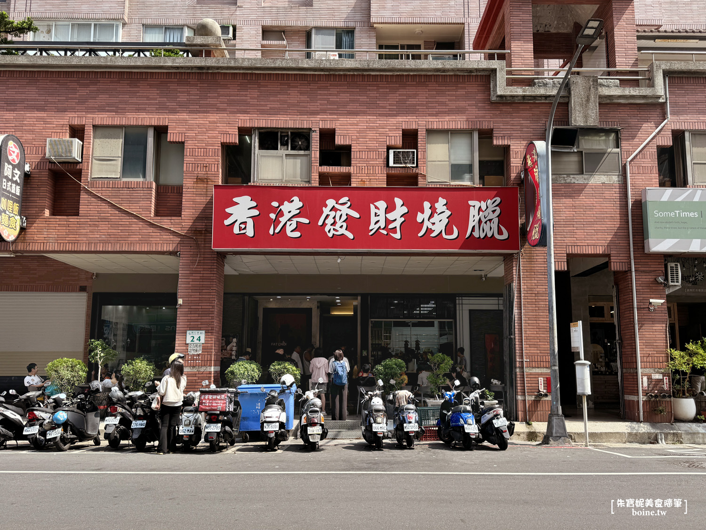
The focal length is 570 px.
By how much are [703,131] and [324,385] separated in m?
13.1

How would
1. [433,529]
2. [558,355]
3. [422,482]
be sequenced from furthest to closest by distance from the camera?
[558,355] > [422,482] > [433,529]

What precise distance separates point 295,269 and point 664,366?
11454 mm

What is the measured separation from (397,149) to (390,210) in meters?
1.96

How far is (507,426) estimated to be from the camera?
1217 centimetres

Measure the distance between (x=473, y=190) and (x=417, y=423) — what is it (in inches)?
267

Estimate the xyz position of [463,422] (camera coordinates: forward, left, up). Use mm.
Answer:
(12125, -2328, -3326)

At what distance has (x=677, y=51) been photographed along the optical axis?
61.1ft

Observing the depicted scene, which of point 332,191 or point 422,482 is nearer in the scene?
point 422,482

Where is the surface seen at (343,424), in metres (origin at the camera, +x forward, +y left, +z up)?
(15.29, 0.26, -4.24)

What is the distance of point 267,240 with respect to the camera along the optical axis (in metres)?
15.6

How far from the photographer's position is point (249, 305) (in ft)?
69.6

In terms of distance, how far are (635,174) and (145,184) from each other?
13.8 metres

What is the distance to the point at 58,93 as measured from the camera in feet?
53.6

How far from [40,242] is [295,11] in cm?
1482

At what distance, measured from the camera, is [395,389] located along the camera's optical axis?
1424cm

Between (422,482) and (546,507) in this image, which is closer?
(546,507)

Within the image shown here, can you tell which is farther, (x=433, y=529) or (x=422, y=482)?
(x=422, y=482)

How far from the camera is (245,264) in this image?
18297 mm

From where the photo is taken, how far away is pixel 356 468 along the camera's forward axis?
32.1 ft

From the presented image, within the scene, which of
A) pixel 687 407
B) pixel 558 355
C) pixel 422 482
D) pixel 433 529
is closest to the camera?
pixel 433 529

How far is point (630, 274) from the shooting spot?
1570 cm

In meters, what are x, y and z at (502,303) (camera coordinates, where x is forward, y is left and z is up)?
(18.91, -4.93, -1.25)
